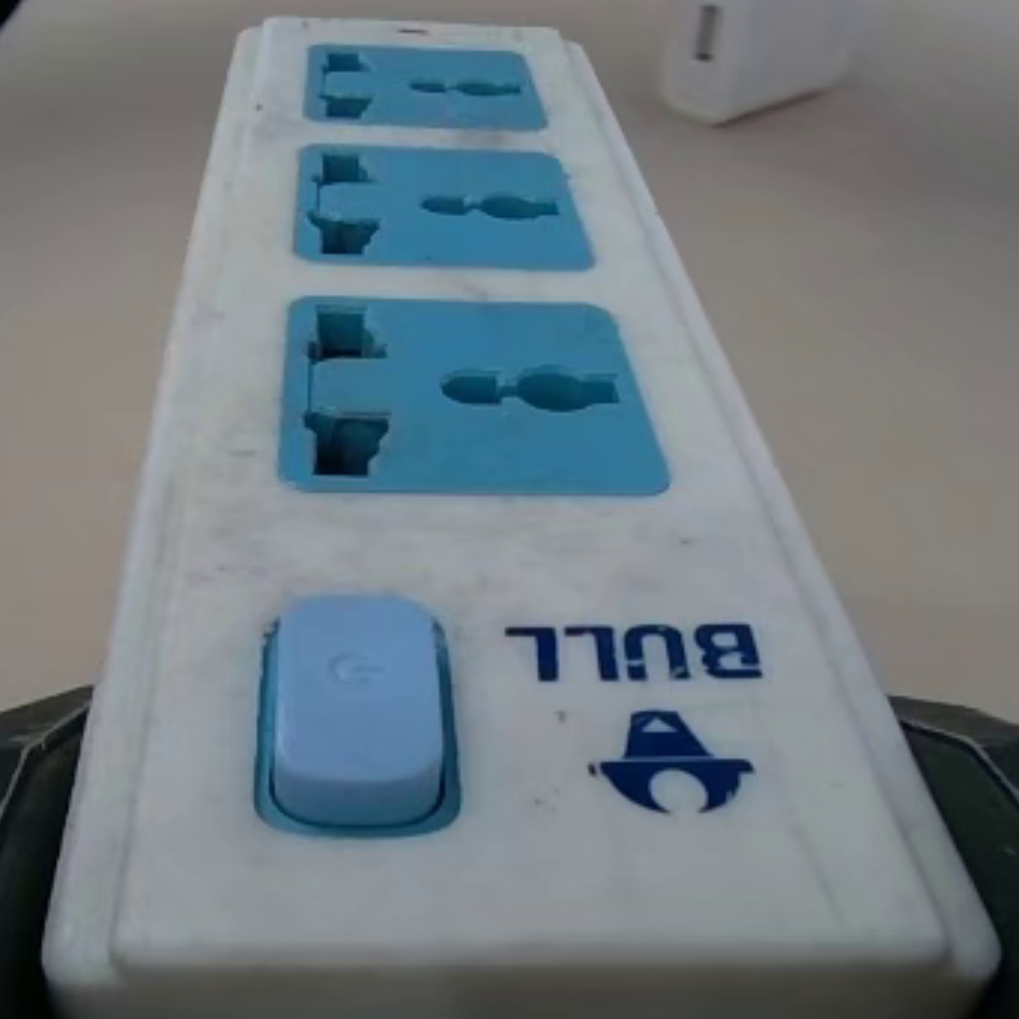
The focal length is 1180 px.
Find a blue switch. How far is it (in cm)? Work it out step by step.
Location: (354, 718)
Edge pixels: (267, 715), (446, 707)
Size in pixels = √((446 - 267)² + (715 - 707)²) = 179 px
Physical size ≈ 1.0 cm
Distance from the camera = focal length × physical size / size in pixels = 1180 × 1.0 / 179 = 6.6 cm
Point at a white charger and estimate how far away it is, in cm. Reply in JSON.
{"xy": [772, 7], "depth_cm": 24.9}
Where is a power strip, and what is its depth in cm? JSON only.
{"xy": [506, 844], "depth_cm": 6.6}
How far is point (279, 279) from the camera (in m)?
0.12
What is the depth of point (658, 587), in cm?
8.1
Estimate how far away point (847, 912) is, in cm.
6.4
